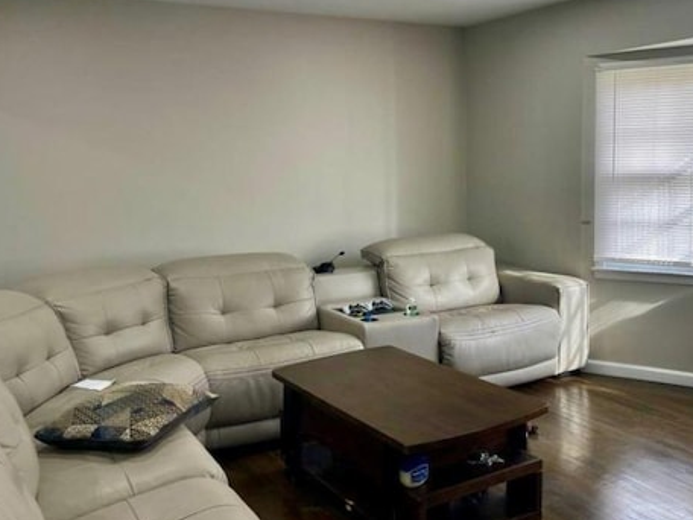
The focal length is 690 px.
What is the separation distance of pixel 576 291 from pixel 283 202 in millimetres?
2010

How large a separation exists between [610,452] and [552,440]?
0.94 ft

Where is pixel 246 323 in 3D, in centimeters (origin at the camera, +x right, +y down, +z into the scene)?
(-55, 35, 387)

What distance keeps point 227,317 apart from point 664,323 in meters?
2.66

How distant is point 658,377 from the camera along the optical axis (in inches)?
166

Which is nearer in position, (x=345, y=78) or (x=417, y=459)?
(x=417, y=459)

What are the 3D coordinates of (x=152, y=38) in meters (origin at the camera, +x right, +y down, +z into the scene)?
(-1.15, -1.32, 4.17)

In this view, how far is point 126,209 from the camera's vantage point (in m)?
4.20

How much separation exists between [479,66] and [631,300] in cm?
209

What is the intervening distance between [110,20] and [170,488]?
9.67 feet

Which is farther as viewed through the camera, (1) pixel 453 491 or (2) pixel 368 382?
(2) pixel 368 382

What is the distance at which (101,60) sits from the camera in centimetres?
405

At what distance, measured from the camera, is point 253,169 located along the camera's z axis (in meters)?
4.54

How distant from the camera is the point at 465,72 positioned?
528 cm

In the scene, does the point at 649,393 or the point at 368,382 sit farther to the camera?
the point at 649,393

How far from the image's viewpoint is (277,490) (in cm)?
300

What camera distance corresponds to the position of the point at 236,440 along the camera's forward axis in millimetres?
3371

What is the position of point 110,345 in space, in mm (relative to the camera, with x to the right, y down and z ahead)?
(-1126, 410, 3390)

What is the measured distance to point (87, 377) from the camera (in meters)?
3.25

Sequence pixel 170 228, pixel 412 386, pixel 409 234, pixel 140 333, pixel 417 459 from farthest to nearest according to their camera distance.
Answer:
pixel 409 234 > pixel 170 228 > pixel 140 333 > pixel 412 386 > pixel 417 459

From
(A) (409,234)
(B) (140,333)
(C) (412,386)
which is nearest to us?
(C) (412,386)

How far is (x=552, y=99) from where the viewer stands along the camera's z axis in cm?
459

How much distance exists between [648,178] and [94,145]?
3343mm
